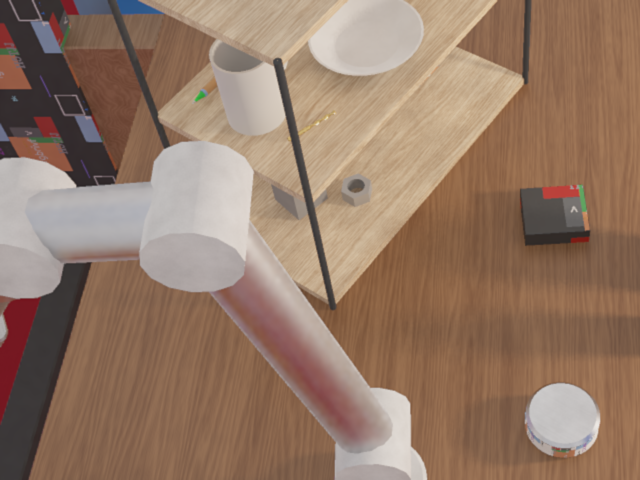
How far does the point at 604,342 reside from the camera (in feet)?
4.382

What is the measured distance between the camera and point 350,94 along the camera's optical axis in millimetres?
1313

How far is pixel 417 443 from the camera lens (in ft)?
4.232

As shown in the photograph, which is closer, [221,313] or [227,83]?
[227,83]

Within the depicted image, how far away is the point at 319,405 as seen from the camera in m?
1.020

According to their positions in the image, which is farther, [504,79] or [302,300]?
[504,79]

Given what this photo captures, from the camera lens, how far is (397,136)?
5.111 ft

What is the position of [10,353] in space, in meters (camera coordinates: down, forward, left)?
(0.272, 2.566, 0.740)

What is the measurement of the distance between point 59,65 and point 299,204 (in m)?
0.919

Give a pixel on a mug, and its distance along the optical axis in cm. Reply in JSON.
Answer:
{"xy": [247, 90], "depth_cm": 123.1}

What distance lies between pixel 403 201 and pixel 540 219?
19.0cm

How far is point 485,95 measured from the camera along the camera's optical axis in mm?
1582

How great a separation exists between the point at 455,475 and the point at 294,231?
0.413m

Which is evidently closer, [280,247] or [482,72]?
[280,247]

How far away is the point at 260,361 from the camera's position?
4.539ft

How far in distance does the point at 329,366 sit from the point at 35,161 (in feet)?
1.048

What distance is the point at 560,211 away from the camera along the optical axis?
142.6 cm

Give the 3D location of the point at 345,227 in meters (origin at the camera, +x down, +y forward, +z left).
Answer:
(-0.017, 1.475, -0.035)

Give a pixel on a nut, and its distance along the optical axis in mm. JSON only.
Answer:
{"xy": [358, 196], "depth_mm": 1478}
